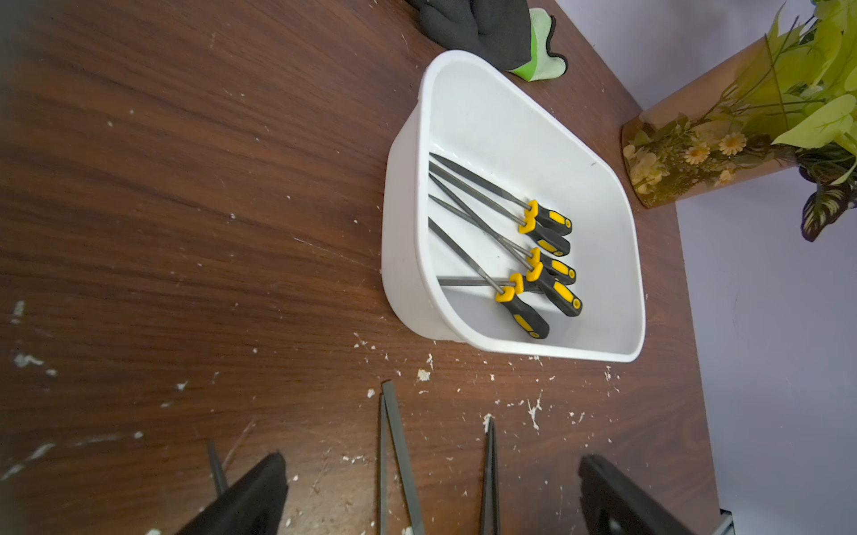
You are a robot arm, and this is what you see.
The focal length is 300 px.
What is the fingertip distance to the box at pixel 487,209? Use a full sentence. From the fingertips, the distance to the box at pixel 487,209 comes to 8.3 inches.
